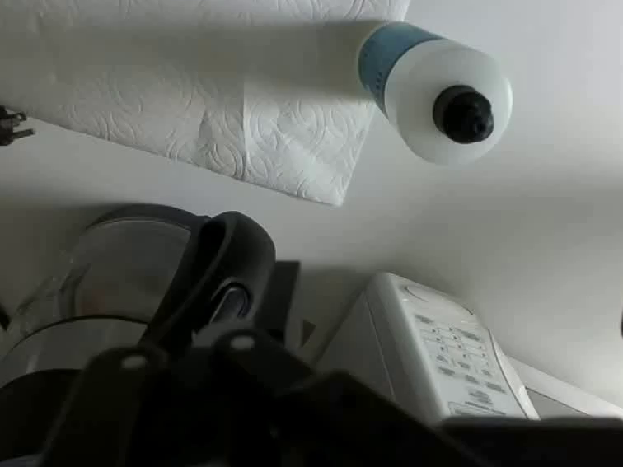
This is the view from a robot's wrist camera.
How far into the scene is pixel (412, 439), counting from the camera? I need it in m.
~0.08 m

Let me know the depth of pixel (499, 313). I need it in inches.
~22 in

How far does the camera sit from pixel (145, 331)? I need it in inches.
~13 in

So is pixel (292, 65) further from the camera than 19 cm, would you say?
yes

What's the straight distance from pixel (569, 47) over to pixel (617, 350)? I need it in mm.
~312 mm

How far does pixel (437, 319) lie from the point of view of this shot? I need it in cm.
~47 cm

